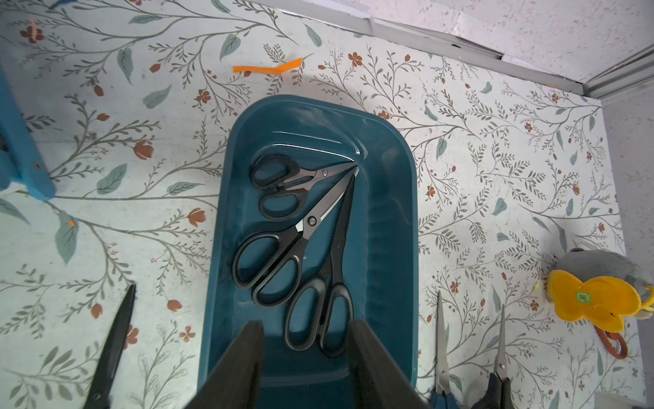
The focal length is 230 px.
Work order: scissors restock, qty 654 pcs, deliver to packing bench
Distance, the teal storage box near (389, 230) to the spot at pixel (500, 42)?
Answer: 365 millimetres
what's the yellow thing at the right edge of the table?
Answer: a yellow, rounded plastic-looking object
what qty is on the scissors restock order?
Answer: 654 pcs
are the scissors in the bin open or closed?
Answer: Their blades are closed or nearly closed.
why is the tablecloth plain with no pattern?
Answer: It isn't plain, it has a floral print with leaves, vines and small flowers.
